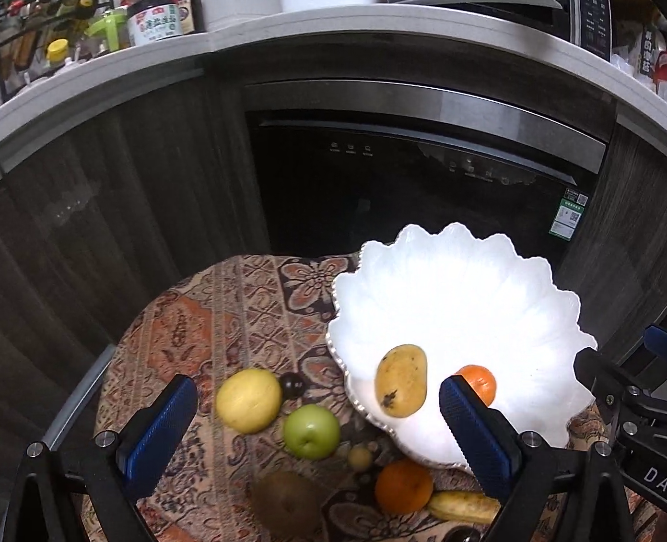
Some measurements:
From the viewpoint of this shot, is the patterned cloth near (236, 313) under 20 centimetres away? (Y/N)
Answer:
N
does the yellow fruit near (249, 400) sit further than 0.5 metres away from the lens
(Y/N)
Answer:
N
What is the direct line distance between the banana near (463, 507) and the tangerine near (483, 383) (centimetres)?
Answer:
11.0 centimetres
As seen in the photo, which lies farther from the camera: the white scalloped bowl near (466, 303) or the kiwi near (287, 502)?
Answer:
the white scalloped bowl
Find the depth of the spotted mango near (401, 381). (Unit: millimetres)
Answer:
228 millimetres
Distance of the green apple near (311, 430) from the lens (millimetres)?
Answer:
204 millimetres
